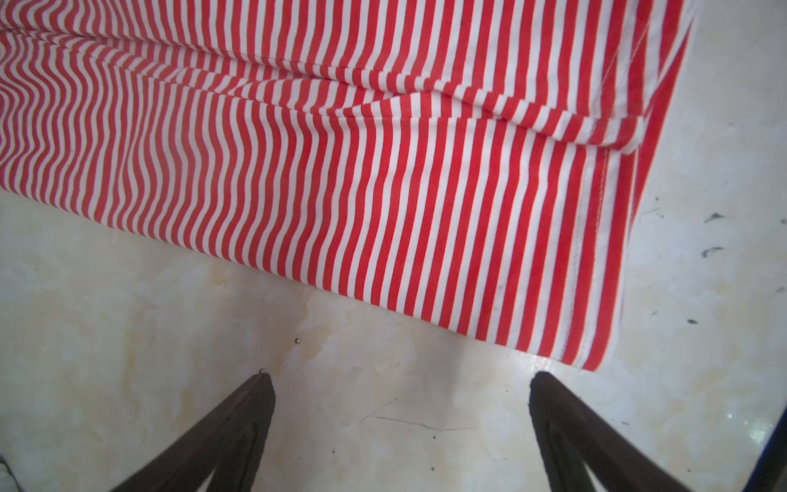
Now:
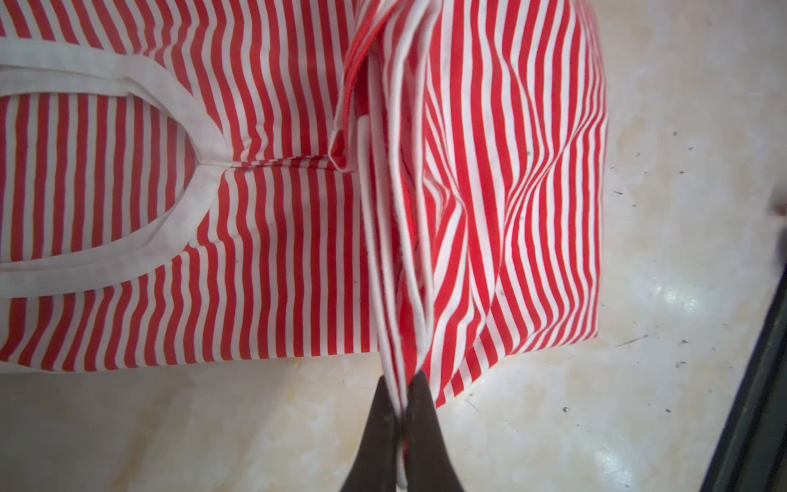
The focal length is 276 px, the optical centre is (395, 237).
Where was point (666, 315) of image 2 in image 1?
[677, 178]
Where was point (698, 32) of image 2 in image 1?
out of view
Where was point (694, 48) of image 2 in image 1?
out of view
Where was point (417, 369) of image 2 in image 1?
moved
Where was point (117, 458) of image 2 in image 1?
[120, 364]
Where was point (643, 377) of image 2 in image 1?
[641, 274]
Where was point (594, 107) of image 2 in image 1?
out of view
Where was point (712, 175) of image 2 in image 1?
out of view
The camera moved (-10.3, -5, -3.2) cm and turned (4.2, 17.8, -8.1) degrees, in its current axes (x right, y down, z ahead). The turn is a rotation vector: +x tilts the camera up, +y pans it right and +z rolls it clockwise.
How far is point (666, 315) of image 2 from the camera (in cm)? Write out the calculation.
Match in image 1: (677, 178)
Lens distortion: small
Without the rotation = (677, 178) rotated by (-4.2, -17.8, 8.1) degrees = (542, 235)
Shift in x = 542 − 666 = -124 px
Pixels from centre = 542 − 395 = 147 px
Depth = (focal length × move right − pixels from centre × move ahead) ÷ shift = (276 × (-10.3) − 147 × (-3.2)) ÷ (-124) = (-2842.8 − (-470.4)) ÷ (-124) = -2372.4 ÷ (-124) = 19.1 cm
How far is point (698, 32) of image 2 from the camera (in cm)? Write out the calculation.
Match in image 1: out of view, so can't triangulate
Estimated depth ≈ 19.7 cm
